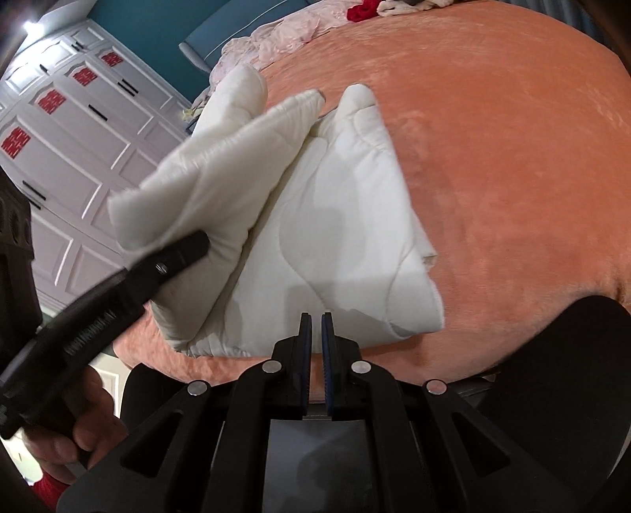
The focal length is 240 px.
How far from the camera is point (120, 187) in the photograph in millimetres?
1122

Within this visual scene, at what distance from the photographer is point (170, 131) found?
1563 mm

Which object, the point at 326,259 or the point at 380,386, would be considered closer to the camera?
the point at 380,386

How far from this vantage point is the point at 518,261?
13.0 cm

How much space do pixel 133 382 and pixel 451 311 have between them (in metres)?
0.521

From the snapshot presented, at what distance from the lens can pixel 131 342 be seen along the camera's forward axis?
392 mm

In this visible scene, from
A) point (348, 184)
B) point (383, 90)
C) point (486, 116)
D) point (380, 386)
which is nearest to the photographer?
point (380, 386)

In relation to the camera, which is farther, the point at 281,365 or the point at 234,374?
the point at 234,374

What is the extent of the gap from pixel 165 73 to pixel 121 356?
2355mm

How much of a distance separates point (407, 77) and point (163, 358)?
610mm

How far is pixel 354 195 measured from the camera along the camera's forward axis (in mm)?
152

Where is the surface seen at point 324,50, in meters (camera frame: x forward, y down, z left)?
(0.654, -0.753, -0.033)

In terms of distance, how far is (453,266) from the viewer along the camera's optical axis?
0.159 metres

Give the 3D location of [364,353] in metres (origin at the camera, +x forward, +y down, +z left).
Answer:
(0.171, 0.073, -0.037)

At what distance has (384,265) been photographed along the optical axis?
0.417 feet

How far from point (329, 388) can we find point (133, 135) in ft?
6.528

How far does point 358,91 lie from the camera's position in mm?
185

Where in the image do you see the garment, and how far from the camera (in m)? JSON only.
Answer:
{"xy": [338, 245], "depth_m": 0.147}
